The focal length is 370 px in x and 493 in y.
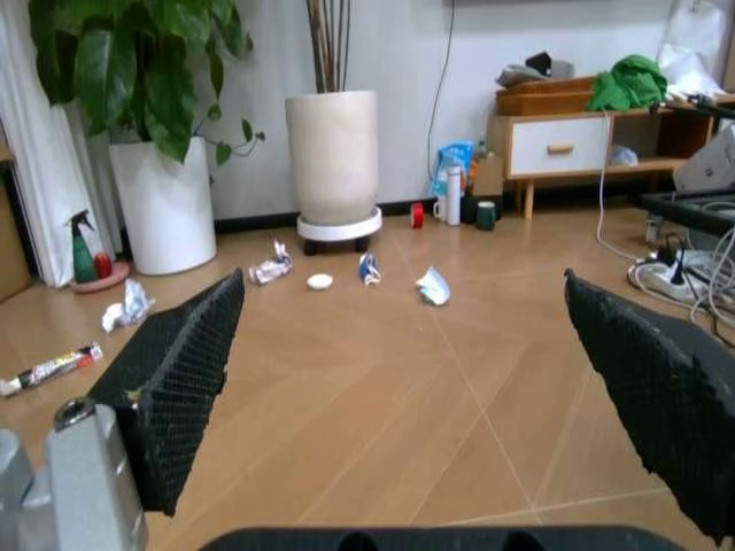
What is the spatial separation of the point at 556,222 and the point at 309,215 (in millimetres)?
1207

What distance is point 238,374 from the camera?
93.9 centimetres

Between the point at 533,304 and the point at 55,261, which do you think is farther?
the point at 55,261

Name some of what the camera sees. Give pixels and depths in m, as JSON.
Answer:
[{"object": "paper wad", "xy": [124, 308], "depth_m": 1.222}, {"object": "tube", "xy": [46, 369], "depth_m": 0.952}]

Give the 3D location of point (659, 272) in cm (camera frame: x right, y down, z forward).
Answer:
(93.9, -1.4, 116.8)

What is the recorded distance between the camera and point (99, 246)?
1.574 meters

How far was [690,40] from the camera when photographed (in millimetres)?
1943

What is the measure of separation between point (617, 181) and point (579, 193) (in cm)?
20.1

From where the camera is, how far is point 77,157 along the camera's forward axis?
1488 mm

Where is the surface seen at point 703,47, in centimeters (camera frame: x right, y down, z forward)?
(178.7, -91.4, 193.9)

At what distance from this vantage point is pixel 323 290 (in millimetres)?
1328

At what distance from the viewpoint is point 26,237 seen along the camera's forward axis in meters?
1.539

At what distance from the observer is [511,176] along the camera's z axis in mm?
1805

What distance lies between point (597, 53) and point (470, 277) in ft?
4.676

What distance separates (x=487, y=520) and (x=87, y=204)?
1.736 m

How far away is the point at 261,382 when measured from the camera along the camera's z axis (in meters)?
0.909

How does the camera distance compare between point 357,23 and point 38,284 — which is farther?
point 357,23

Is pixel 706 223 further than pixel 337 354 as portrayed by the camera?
Yes
